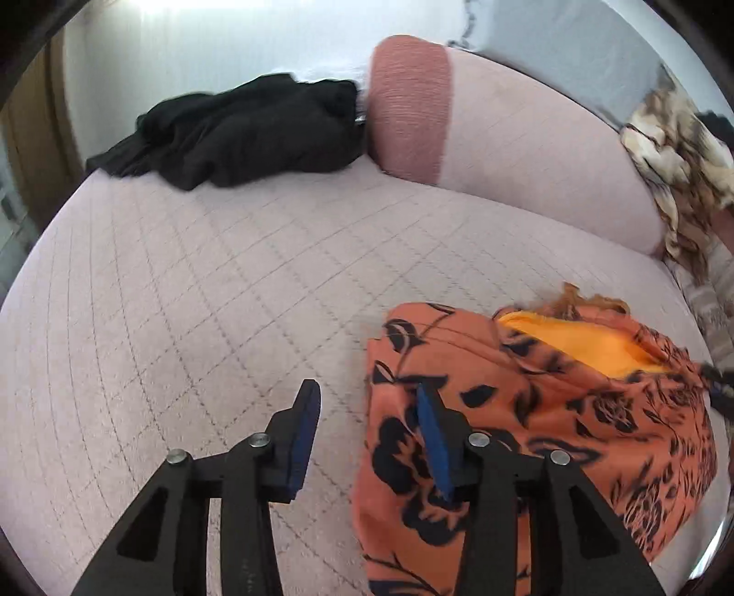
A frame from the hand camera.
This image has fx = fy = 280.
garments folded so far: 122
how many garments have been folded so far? 122 garments have been folded so far.
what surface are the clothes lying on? They're on a bed with a quilted cover.
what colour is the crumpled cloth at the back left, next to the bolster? It's black.
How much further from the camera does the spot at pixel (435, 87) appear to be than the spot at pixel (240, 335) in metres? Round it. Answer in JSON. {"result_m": 0.12}
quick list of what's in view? floral garment, black cloth, bolster, patterned scarf-like cloth, bed, gripper fingers
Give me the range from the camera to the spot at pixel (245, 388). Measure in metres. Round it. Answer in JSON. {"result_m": 0.15}
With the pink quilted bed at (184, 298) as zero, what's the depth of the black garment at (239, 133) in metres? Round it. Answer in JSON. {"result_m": 0.05}
